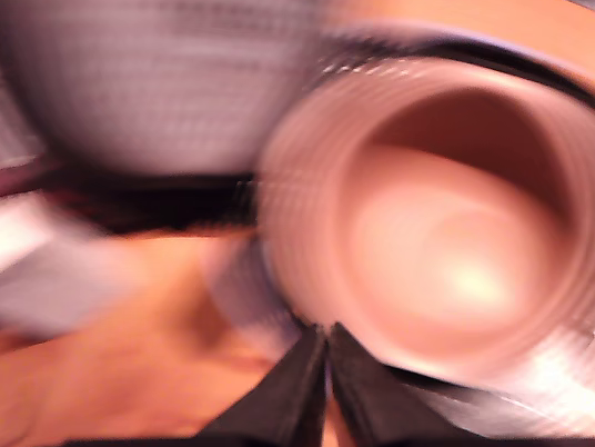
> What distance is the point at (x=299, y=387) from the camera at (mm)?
It's about 96 mm away.
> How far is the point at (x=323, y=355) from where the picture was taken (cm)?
Somewhere near 11.6 cm.
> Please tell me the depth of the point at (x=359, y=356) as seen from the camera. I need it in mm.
Around 109 mm.
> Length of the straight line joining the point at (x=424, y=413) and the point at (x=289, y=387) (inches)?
That's roughly 1.0 in.
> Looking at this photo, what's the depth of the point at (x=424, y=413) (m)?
Roughly 0.086 m.
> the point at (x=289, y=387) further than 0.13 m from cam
no
